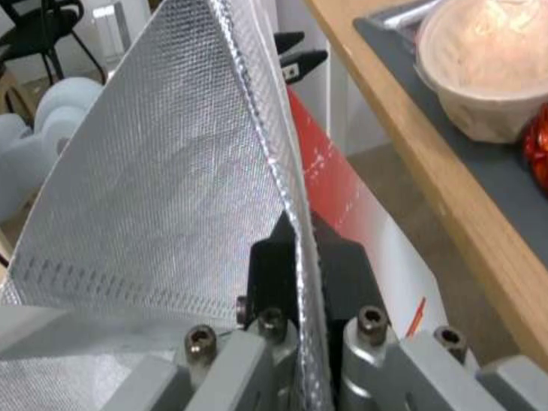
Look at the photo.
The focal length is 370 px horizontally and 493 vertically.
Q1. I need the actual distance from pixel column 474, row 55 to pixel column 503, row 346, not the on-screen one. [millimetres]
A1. 841 millimeters

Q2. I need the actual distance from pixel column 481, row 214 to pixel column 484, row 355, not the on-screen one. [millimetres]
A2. 855 millimeters

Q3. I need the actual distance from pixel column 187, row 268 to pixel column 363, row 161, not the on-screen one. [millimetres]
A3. 1490 millimeters

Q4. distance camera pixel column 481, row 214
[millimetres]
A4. 308 millimeters

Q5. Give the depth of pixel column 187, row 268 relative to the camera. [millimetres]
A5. 181 millimeters

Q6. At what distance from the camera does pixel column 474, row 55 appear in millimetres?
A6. 407 millimeters

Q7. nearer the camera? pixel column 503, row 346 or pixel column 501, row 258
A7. pixel column 501, row 258

